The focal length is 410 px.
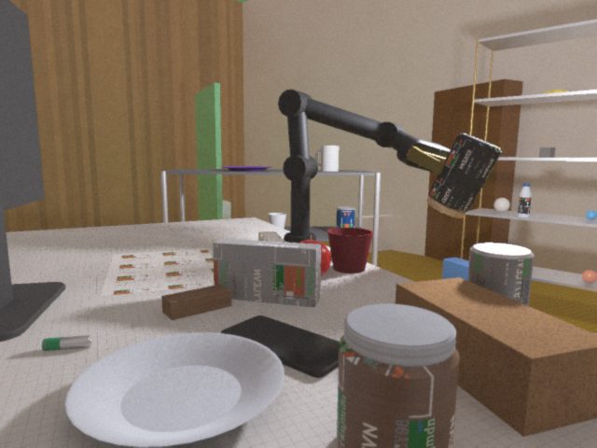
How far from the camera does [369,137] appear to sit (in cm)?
100.3

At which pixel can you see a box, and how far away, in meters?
[514,355], 0.343 meters

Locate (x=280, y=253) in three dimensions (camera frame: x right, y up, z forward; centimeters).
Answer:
(-2.7, -4.4, 62.2)

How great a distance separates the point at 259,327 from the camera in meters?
0.530

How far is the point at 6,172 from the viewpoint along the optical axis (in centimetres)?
67.1

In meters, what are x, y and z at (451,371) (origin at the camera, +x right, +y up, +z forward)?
(0.102, -0.098, 0.275)

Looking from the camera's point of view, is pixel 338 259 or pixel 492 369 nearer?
pixel 492 369

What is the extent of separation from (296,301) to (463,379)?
280 mm

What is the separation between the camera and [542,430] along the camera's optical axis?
34.3 cm

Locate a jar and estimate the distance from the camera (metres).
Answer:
(396, 379), 0.266 metres

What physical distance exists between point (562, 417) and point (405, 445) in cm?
17.2

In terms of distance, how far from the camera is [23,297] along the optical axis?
2.054 feet

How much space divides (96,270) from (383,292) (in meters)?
0.553

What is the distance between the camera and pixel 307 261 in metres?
0.614

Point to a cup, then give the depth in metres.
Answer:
(350, 248), 0.786 metres

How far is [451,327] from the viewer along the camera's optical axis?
0.296 meters

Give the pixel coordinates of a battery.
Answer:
[66, 343]

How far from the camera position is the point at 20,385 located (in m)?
0.406

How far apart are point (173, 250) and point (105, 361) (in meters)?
0.583

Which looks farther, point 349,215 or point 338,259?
point 349,215

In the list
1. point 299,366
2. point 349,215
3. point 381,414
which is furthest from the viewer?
point 349,215
